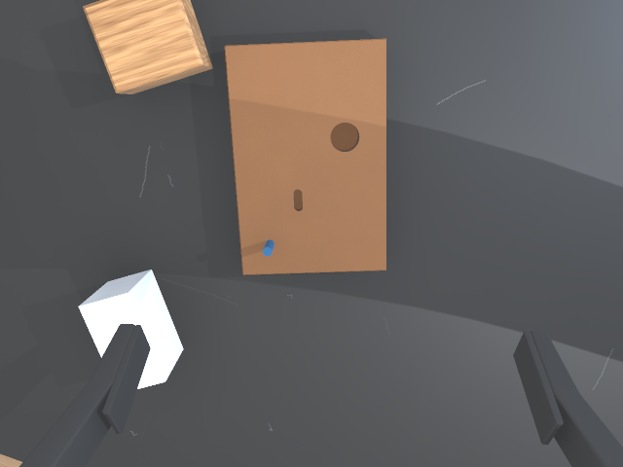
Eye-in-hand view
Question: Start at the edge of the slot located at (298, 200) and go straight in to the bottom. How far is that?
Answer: 0.2 in.

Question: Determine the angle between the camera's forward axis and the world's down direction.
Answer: 15 degrees.

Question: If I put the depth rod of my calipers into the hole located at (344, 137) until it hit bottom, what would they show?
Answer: 0.4 in.

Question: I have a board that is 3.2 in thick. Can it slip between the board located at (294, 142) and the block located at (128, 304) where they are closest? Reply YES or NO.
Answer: NO.

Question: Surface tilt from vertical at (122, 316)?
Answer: 90 degrees.

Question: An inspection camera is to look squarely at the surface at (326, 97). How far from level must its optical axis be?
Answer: 90 degrees.

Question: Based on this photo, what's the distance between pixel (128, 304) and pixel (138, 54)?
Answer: 4.3 in.

